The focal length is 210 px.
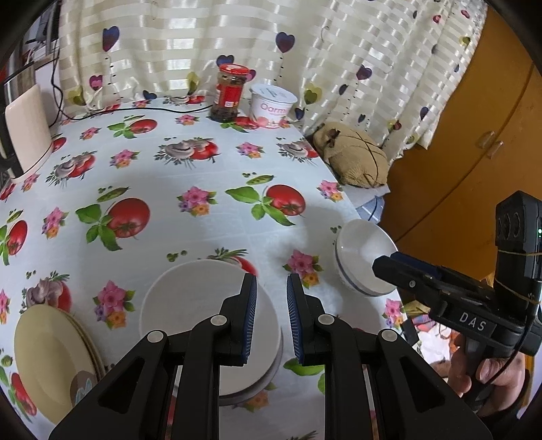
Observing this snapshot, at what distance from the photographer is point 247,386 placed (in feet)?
0.397

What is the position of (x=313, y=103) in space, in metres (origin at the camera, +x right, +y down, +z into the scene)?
(0.144, -0.406, 0.585)

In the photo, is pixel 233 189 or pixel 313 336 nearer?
pixel 313 336

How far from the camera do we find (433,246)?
74.1 centimetres

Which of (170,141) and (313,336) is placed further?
(170,141)

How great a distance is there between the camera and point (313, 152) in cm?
43.9

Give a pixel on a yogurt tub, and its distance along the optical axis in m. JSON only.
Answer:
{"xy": [273, 105], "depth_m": 0.408}

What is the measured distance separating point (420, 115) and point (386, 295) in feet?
2.441

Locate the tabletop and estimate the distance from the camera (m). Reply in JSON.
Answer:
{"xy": [163, 190], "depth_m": 0.279}

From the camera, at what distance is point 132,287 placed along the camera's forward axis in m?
0.194

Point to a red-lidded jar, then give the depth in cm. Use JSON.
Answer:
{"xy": [230, 93], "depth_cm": 37.0}

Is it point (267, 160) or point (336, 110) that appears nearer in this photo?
point (267, 160)

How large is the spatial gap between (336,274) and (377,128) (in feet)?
2.561

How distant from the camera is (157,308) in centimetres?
13.5

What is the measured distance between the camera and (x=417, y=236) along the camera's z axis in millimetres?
814

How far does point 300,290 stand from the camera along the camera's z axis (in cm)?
10.0

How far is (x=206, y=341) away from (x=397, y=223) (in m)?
1.080

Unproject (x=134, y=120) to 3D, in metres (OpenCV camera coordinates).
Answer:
(-0.313, -0.248, 0.361)

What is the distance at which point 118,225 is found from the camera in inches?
8.92

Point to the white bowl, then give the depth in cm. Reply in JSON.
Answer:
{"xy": [370, 254], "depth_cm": 28.6}

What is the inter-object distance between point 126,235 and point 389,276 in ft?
0.954
